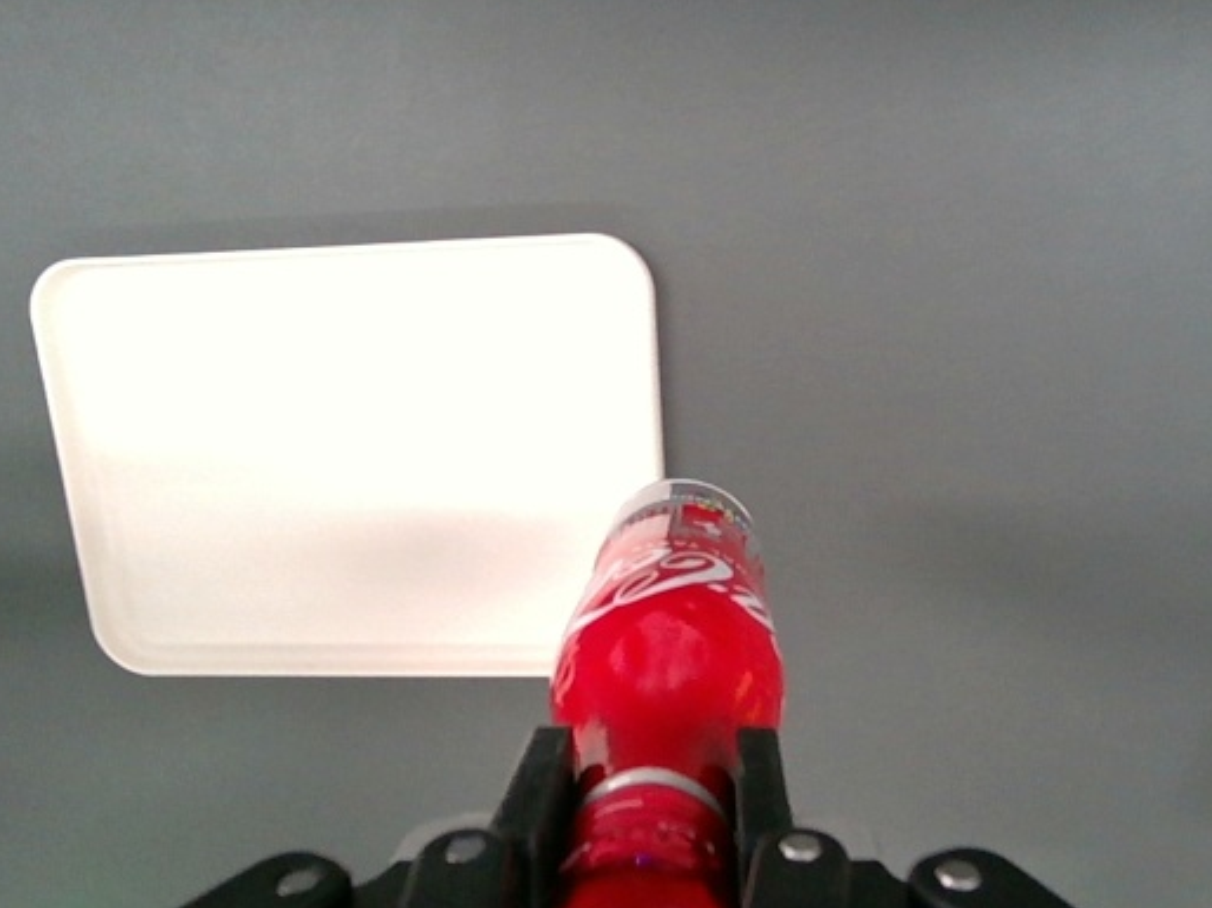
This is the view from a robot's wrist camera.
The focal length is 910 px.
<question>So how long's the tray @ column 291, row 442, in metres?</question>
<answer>0.382 metres.</answer>
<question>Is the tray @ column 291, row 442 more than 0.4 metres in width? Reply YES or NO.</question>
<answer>NO</answer>
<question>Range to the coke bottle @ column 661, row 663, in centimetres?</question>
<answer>Roughly 18.2 centimetres from the viewpoint.</answer>
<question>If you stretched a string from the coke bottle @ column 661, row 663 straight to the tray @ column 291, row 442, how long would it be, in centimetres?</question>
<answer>About 44.9 centimetres.</answer>
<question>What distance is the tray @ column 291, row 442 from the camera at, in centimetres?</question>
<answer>The tray @ column 291, row 442 sits about 55.6 centimetres away.</answer>
